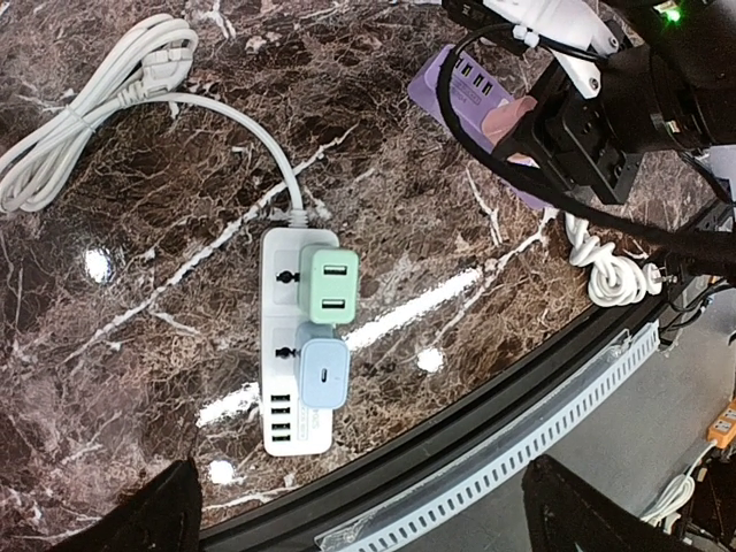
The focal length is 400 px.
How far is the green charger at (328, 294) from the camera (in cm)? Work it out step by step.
Real span ≈ 4.0 cm
Edges: (327, 324), (330, 248)
Apparent span = sqrt((330 - 327)^2 + (324 - 248)^2) = 76 px
Distance = focal length * real span / apparent span = 400 * 4.0 / 76 = 21.1 cm
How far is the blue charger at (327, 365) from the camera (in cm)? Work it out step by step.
Real span ≈ 2.9 cm
Edges: (297, 365), (349, 366)
Apparent span = sqrt((349 - 297)^2 + (366 - 365)^2) = 52 px
Distance = focal length * real span / apparent span = 400 * 2.9 / 52 = 22.3 cm
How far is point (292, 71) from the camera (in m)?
0.258
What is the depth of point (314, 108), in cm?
26.7
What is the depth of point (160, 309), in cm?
25.1
